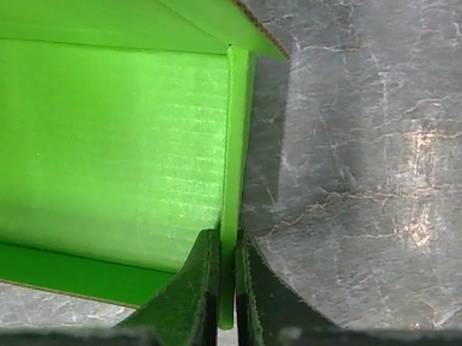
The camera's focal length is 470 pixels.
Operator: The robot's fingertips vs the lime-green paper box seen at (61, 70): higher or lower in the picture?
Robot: lower
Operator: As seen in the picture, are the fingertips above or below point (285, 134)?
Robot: below
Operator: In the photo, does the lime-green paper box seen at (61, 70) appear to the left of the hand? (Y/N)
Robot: Y
